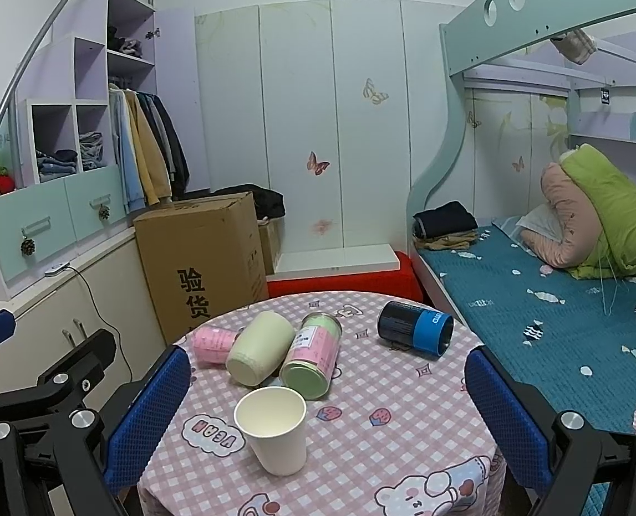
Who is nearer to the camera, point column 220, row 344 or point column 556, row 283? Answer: point column 220, row 344
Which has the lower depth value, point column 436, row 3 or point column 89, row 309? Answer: point column 89, row 309
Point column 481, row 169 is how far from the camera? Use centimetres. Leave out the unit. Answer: 184
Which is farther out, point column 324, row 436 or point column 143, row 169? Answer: point column 143, row 169
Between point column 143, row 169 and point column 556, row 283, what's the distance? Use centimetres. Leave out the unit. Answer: 188
